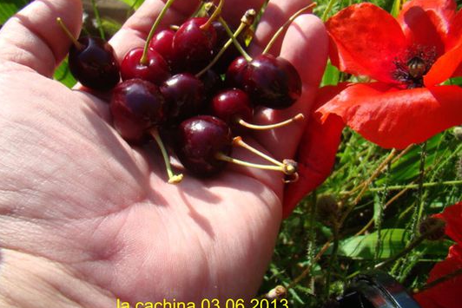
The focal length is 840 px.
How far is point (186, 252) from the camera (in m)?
0.247
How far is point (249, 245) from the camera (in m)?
0.256
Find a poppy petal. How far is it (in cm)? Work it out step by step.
Position in the image: (314, 151)
Endpoints: (285, 217), (340, 83)
Span in pixels = sqrt((340 - 285)^2 + (217 - 83)^2) = 145 px
True span: about 4.8 cm
Distance from the camera = focal length * true span / span in pixels = 840 * 4.8 / 145 = 27.8 cm
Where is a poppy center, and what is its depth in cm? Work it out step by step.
Position in the image: (414, 67)
Endpoints: (400, 81), (432, 48)
Span in pixels = sqrt((432 - 400)^2 + (81 - 48)^2) = 46 px
True span: about 1.6 cm
Distance from the camera = focal length * true span / span in pixels = 840 * 1.6 / 46 = 29.2 cm
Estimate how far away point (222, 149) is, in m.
0.267
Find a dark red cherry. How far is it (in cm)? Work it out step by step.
Position in the image: (136, 108)
Endpoints: (130, 141), (141, 79)
Span in pixels = sqrt((141 - 130)^2 + (141 - 79)^2) = 63 px
True span: about 2.0 cm
Distance from the camera = focal length * true span / span in pixels = 840 * 2.0 / 63 = 26.7 cm
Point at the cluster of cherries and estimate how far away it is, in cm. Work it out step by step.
Position in the image: (191, 86)
Endpoints: (69, 58), (302, 117)
Span in pixels = sqrt((302 - 69)^2 + (117 - 58)^2) = 240 px
True span: about 7.9 cm
Distance from the camera = focal length * true span / span in pixels = 840 * 7.9 / 240 = 27.6 cm
